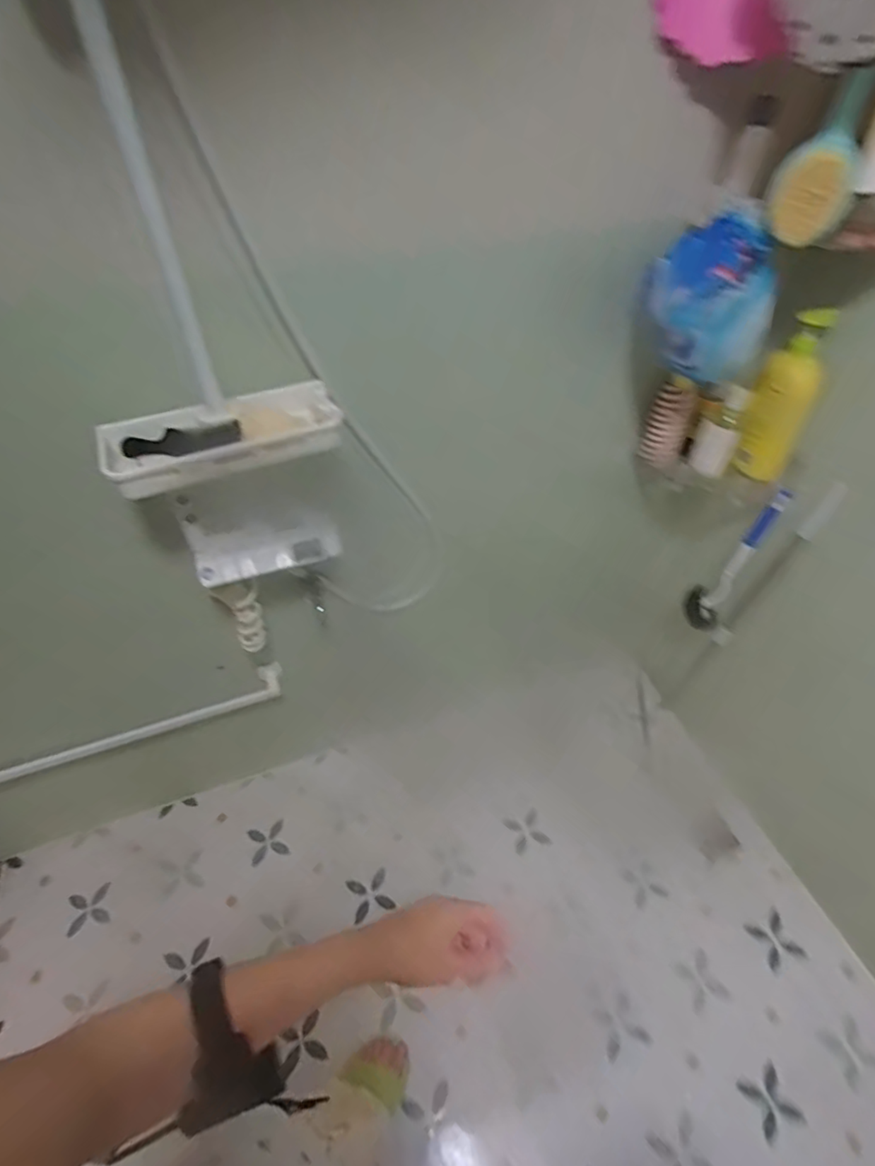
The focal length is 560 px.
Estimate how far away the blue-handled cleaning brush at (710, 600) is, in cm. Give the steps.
Edge pixels: (780, 488), (695, 629)
True size across the line of sight ≈ 32.8 cm
Size in pixels = √((780 - 695)² + (629 - 488)²) = 165 px
Depth = focal length × true size / size in pixels = 560 × 32.8 / 165 = 111.3 cm
